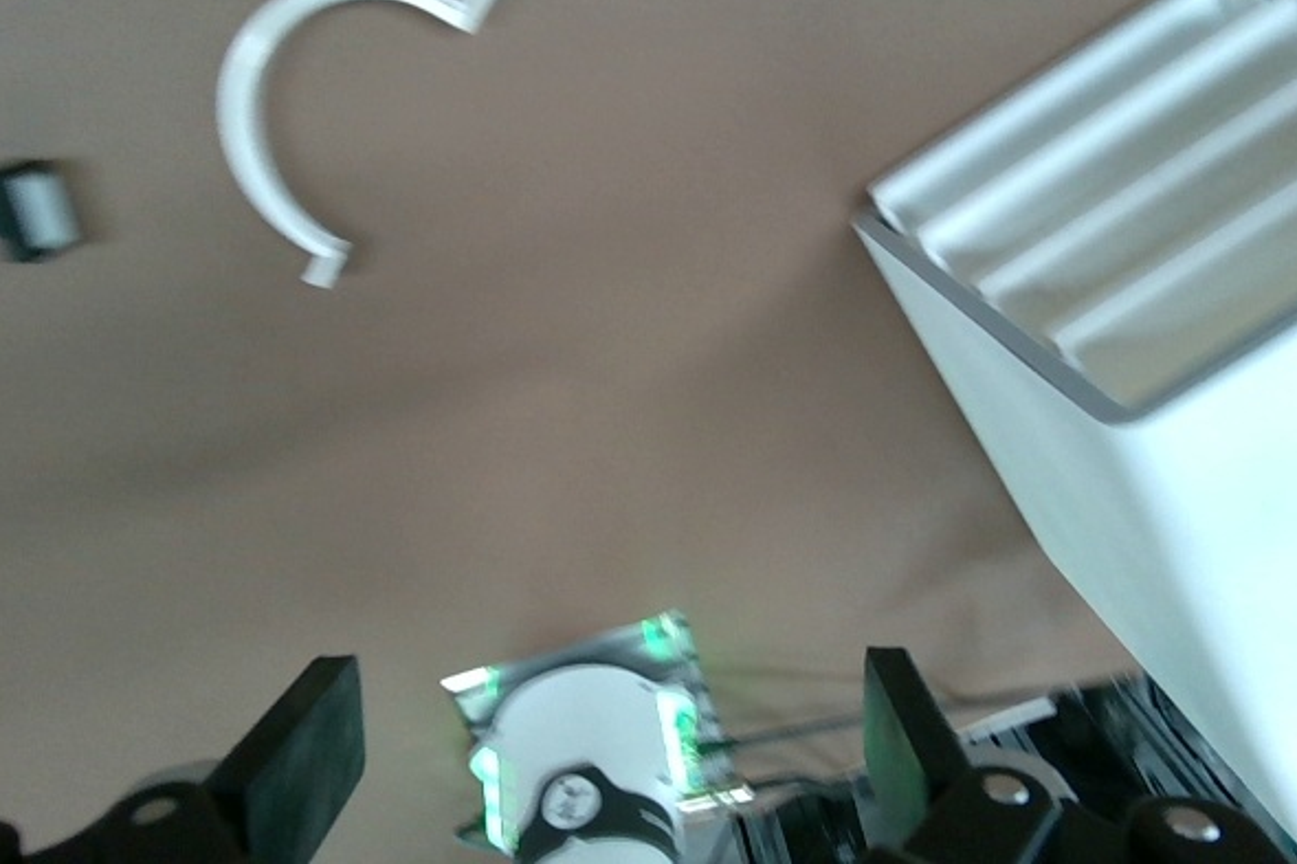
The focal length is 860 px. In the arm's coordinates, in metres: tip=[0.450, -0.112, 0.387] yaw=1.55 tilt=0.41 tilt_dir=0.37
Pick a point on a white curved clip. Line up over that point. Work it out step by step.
White curved clip: at (291, 7)
Where the gripper would land: (541, 161)
Error right in the picture ≈ -0.123 m
Error up in the picture ≈ 0.092 m
Picture right, in the arm's axes = (cos(yaw), sin(yaw)) = (cos(1.55), sin(1.55)) = (0.021, 1.000)
Picture up, in the arm's axes = (-sin(yaw), cos(yaw)) = (-1.000, 0.021)
Move = error right × picture right + error up × picture up = -0.123 × (0.021, 1.000) + 0.092 × (-1.000, 0.021) = (-0.095, -0.121) m
New position = tip + move = (0.450, -0.112) + (-0.095, -0.121) = (0.355, -0.233) m
Distance to move = √((-0.095)² + (-0.121)²) = 0.154 m
Lined up to begin with (within 0.02 m)? 0.154 ≥ 0.02, so no
